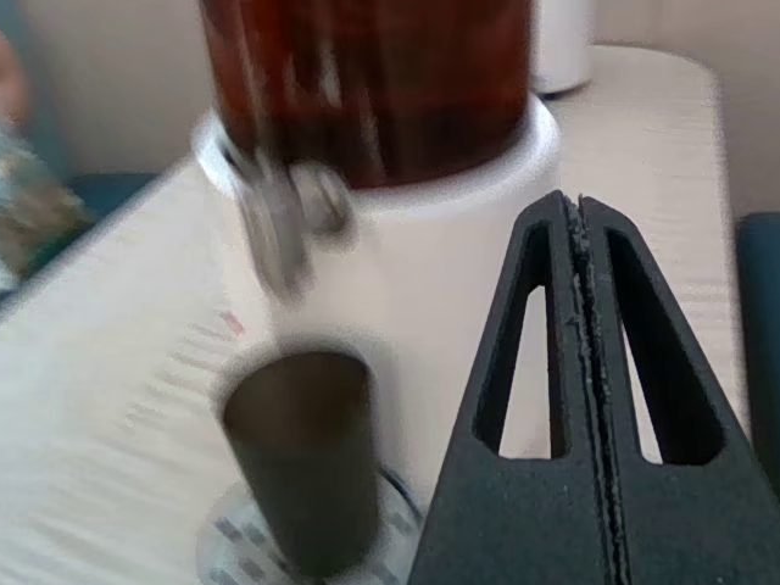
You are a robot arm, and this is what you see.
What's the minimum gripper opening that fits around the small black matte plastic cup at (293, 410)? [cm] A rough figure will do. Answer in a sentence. The true width of the small black matte plastic cup at (293, 410) is 6 cm.
